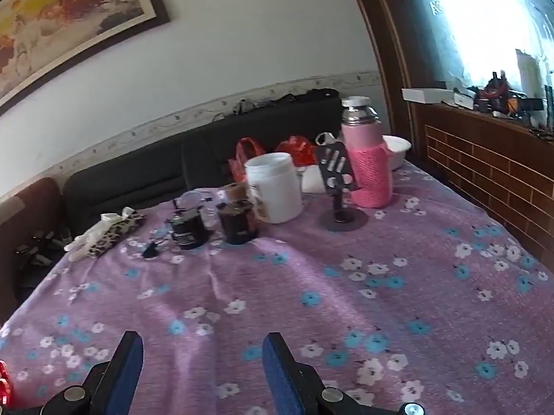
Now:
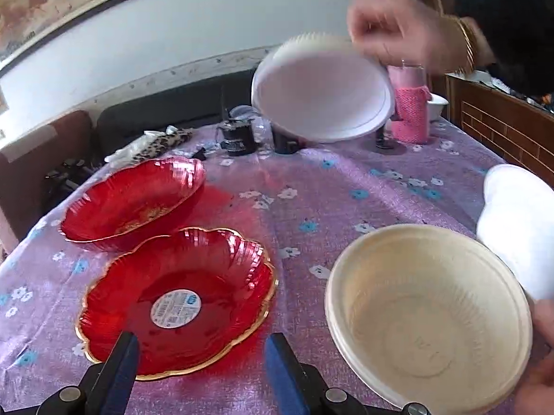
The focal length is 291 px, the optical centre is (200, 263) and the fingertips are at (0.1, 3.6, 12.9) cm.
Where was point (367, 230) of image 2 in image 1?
[314, 353]
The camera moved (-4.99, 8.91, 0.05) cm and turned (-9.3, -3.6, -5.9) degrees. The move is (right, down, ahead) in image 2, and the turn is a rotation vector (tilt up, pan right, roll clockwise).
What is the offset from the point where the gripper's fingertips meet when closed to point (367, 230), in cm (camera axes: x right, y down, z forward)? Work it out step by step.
Same point in image 1: (314, 353)
Lens distortion: too large to triangulate
Depth ~ 25.5 cm
Right of the camera ~ 16.7 cm
Down from the camera ~ -3.3 cm
Offset = (right, down, depth) - fingertips = (16.7, -3.3, 25.5) - (0.1, 3.6, 12.9) = (16.6, -6.9, 12.6) cm
Would the fingertips close on that exact spot? no
